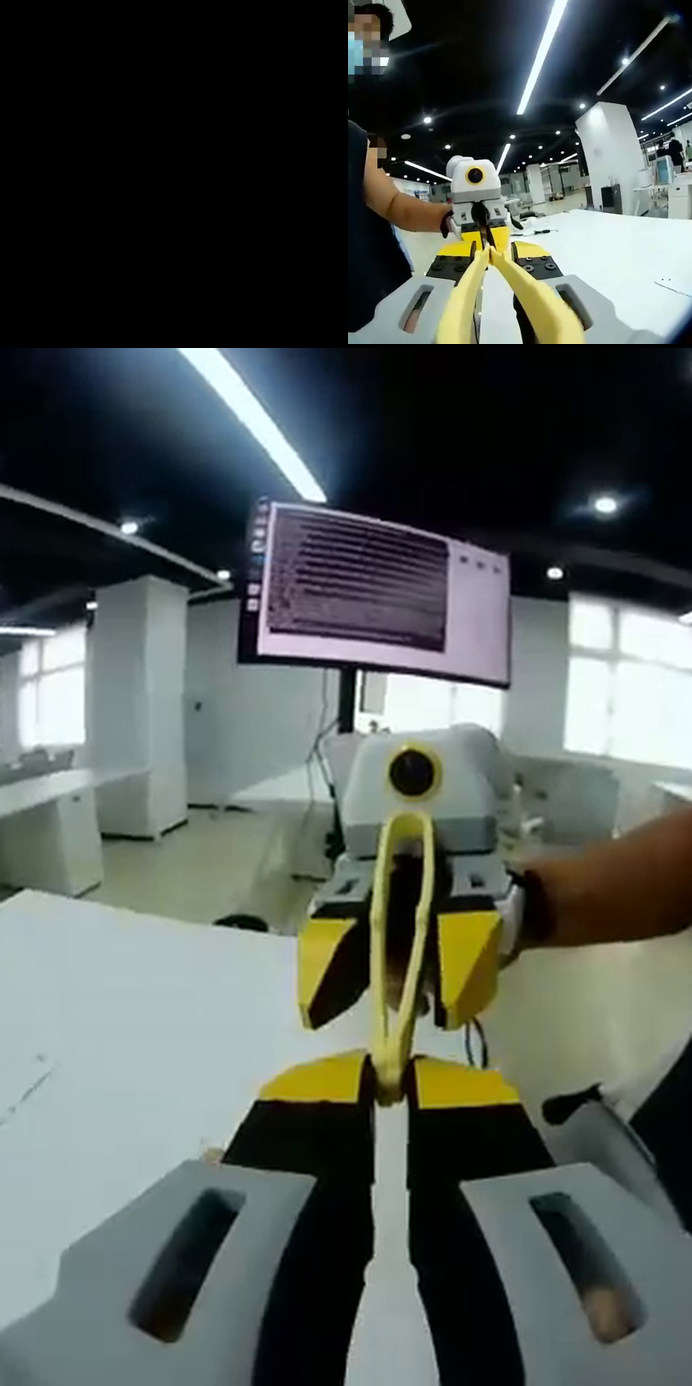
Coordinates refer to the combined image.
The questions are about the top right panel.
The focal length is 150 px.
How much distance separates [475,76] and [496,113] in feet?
3.637

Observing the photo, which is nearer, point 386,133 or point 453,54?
point 453,54

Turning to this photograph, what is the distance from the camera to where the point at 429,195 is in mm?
5018

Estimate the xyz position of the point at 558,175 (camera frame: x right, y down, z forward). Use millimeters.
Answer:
(1410, 138, 5445)

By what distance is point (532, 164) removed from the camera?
5460mm

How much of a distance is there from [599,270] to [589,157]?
3144mm

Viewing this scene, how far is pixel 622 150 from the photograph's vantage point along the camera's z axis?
246.2 centimetres

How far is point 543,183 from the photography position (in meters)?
5.411

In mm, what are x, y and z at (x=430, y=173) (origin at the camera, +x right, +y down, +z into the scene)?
(-3163, 27, 4750)

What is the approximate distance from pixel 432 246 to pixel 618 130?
4.999 m

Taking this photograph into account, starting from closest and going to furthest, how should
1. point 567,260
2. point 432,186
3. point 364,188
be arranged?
point 364,188
point 567,260
point 432,186

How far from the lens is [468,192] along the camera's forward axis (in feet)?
0.705

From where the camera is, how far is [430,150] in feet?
11.621

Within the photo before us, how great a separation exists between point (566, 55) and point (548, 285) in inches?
99.63

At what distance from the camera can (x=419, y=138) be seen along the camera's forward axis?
309.5 cm

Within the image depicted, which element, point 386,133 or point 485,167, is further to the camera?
point 386,133

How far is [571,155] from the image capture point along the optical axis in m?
5.226
